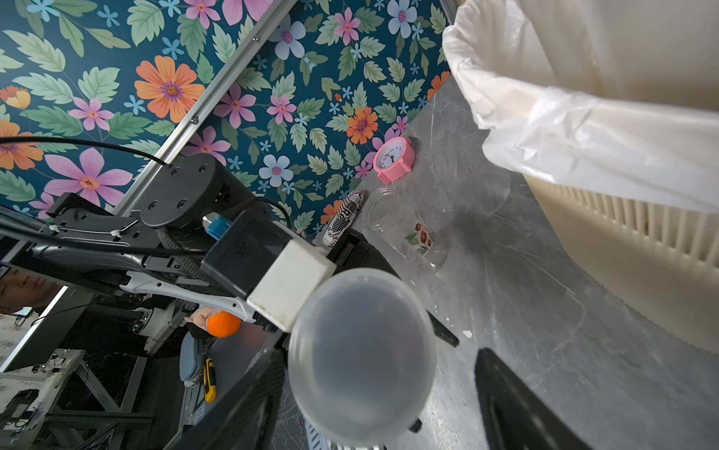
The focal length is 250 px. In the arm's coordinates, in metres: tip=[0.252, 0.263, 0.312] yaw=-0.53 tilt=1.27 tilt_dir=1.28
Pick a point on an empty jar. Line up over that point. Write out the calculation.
Empty jar: pixel (404, 229)
Going straight down, the gripper lands at: (538, 429)
Offset right in the picture ≈ -0.072 m
Offset up in the picture ≈ 0.213 m
Picture right, in the arm's axes = (cos(yaw), sin(yaw)) = (cos(-0.53), sin(-0.53)) = (0.863, -0.506)
Picture up, in the arm's axes = (-sin(yaw), cos(yaw)) = (0.506, 0.863)
Move = offset right × picture right + offset up × picture up = -0.072 × (0.863, -0.506) + 0.213 × (0.506, 0.863) = (0.046, 0.220) m
Target = tip + move = (0.252, 0.263) + (0.046, 0.220) = (0.298, 0.483) m
Length of the move = √(0.046² + 0.220²) = 0.225 m
Already lined up (within 0.02 m)? 0.225 ≥ 0.02, so no
